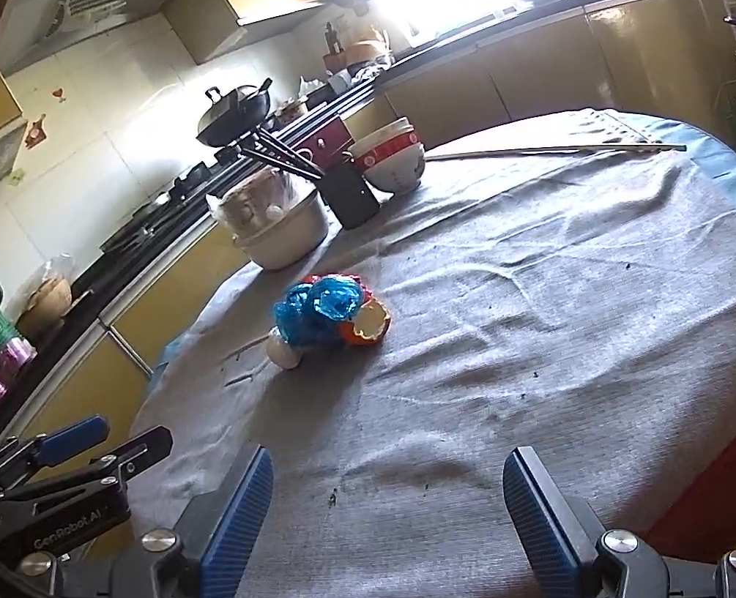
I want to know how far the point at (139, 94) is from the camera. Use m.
~1.437 m
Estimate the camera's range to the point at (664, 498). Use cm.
~17.4 cm
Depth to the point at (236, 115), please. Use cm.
~133.9 cm
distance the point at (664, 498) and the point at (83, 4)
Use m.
~1.734 m
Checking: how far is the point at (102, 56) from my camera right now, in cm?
~130.0 cm
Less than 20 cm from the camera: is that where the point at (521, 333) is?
nope
